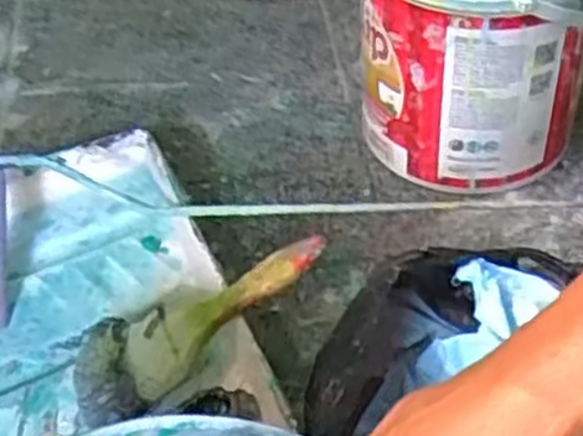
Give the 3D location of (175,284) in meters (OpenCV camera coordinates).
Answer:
(-0.078, 0.045, 0.620)

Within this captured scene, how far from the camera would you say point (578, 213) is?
0.68 m

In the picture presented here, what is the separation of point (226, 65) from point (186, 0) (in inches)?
5.04

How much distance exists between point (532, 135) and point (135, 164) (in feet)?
0.99

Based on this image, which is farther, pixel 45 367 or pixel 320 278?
pixel 320 278

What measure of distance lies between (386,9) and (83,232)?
0.27 m

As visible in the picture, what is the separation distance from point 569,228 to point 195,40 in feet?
1.36

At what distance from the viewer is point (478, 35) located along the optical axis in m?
0.60

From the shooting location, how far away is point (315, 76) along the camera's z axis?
0.83 meters

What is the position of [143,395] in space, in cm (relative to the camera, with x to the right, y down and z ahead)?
(-8.7, 10.4, 54.2)

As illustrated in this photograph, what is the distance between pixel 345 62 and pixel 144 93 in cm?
18.7

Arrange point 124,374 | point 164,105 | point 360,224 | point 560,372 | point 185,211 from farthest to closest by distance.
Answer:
1. point 164,105
2. point 360,224
3. point 185,211
4. point 124,374
5. point 560,372

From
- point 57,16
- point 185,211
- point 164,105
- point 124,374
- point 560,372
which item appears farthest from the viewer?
point 57,16

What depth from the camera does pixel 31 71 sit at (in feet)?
2.86

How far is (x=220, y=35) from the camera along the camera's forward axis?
89.7cm

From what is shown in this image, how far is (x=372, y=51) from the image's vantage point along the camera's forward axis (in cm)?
67.7

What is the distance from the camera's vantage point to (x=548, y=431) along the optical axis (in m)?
0.25

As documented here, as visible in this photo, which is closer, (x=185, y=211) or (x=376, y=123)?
(x=185, y=211)

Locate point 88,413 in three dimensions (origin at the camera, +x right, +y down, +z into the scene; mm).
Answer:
(-119, 115, 546)

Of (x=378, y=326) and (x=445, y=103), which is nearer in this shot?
(x=378, y=326)

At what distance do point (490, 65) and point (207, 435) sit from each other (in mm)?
356

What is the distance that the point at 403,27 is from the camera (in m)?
0.63

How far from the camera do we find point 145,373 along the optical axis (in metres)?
0.55
